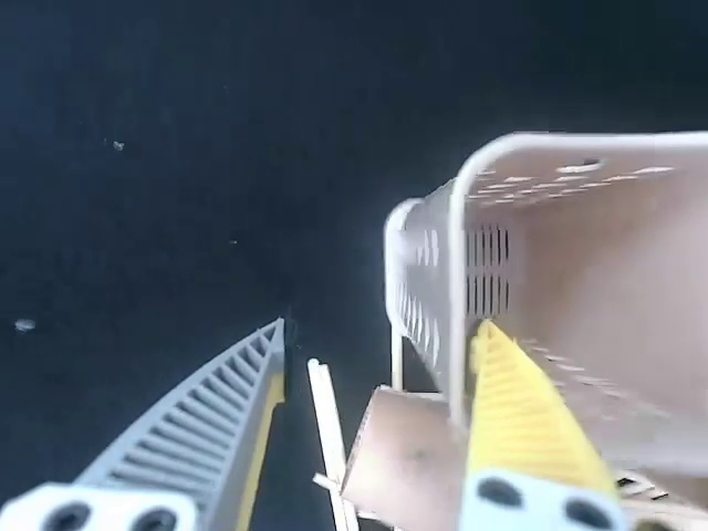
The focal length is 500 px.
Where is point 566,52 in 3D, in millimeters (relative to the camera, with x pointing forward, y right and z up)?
(265, 118, 108)

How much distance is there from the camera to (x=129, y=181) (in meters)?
0.268

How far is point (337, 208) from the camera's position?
268 millimetres

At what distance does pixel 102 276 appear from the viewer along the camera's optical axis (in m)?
0.269

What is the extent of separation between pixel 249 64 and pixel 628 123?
203mm

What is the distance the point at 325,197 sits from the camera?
0.268 metres

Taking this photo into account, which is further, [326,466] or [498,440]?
[326,466]

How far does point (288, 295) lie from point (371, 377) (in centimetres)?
6.2

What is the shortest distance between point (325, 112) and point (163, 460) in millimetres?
216

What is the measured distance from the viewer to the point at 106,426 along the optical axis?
26.8cm

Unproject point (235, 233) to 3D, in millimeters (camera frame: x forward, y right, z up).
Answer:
(268, -57, 13)

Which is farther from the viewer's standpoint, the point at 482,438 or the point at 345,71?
the point at 345,71

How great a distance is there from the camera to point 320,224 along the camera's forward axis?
0.268 meters

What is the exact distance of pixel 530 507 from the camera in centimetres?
7.2

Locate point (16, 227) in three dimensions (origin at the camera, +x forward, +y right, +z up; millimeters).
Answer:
(270, -174, 17)

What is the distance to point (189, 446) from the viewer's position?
0.280 ft

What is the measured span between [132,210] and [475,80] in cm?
19.4

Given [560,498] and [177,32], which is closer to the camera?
[560,498]

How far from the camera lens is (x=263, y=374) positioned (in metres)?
0.107

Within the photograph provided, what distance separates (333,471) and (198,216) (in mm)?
154

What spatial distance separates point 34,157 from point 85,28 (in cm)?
7.4
